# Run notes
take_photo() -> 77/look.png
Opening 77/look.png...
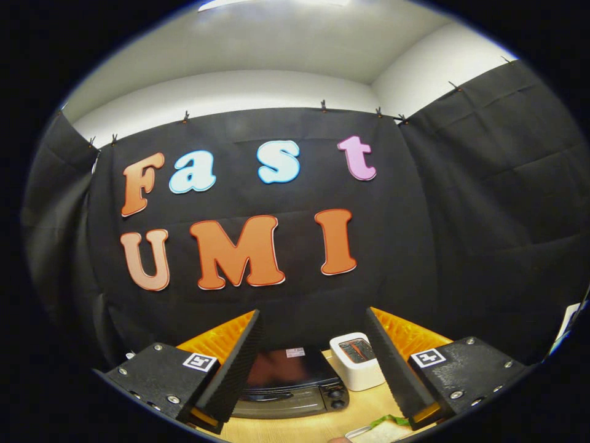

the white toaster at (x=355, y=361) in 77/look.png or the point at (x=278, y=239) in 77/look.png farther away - the point at (x=278, y=239) in 77/look.png
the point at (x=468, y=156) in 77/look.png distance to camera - 25.4 inches
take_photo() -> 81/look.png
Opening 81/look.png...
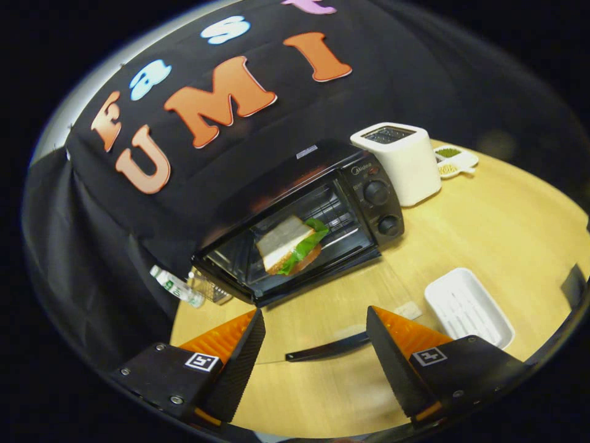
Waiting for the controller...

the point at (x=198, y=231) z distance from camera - 32.8 inches
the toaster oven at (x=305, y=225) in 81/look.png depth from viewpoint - 12.1 inches
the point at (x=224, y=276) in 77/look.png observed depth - 27.1 inches
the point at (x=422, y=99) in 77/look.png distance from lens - 47.7 inches
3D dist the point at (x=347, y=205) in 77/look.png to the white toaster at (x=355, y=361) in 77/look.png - 26.2 inches
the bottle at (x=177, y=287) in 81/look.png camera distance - 18.0 inches
